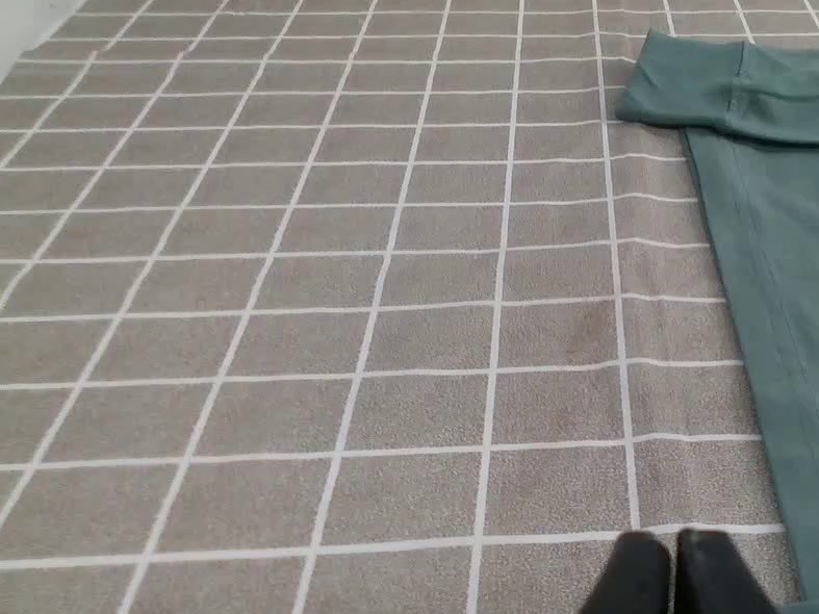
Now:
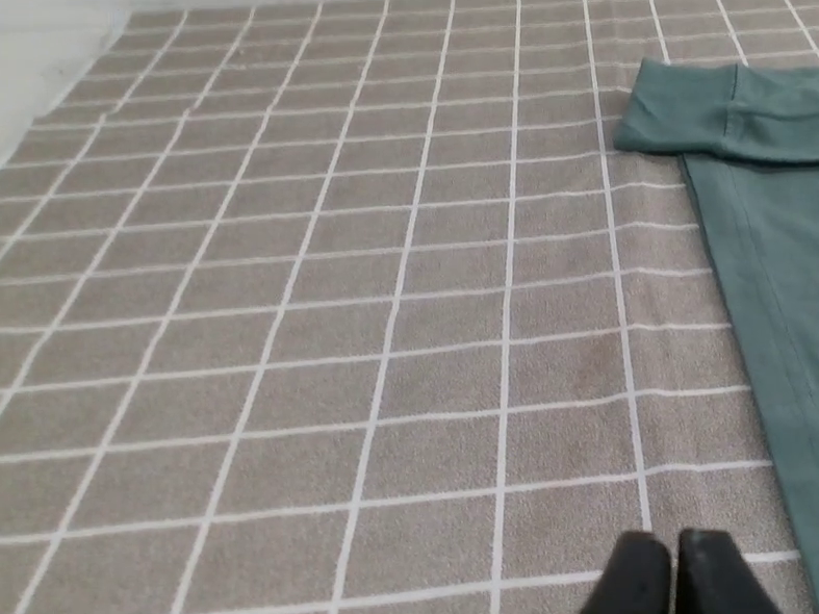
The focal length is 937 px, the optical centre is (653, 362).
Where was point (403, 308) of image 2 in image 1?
[394, 263]
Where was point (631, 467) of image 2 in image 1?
[619, 434]
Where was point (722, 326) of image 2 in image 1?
[717, 300]
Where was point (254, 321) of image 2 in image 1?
[242, 266]
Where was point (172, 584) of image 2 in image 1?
[147, 521]
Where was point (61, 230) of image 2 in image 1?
[46, 165]
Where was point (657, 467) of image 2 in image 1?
[645, 435]
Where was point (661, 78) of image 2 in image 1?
[666, 51]
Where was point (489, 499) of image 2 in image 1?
[474, 456]
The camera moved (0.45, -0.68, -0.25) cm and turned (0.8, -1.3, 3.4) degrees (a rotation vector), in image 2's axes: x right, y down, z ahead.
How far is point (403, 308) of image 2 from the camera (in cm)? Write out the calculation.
Same point in image 1: (394, 263)
Lens distortion: small
With the camera's turn undone = (394, 263) rotated by (-0.8, 1.3, -3.4) degrees = (412, 292)
Shift in y = 292 - 308 = -16 px
Pixels from centre = 292 - 362 = -70 px
Depth = (focal length * move down - pixels from centre * move ahead) / shift = (937 * (-0.68) - (-70) * (-0.25)) / (-16) = (-637.16 - 17.5) / (-16) = -654.66 / (-16) = 40.9 cm
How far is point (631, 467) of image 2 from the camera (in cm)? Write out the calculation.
Same point in image 1: (619, 434)
Lens distortion: small
With the camera's turn undone = (619, 434) rotated by (-0.8, 1.3, -3.4) degrees = (645, 448)
Shift in y = 448 - 467 = -19 px
Pixels from centre = 448 - 362 = 86 px
Depth = (focal length * move down - pixels from centre * move ahead) / shift = (937 * (-0.68) - 86 * (-0.25)) / (-19) = (-637.16 - (-21.5)) / (-19) = -615.66 / (-19) = 32.4 cm
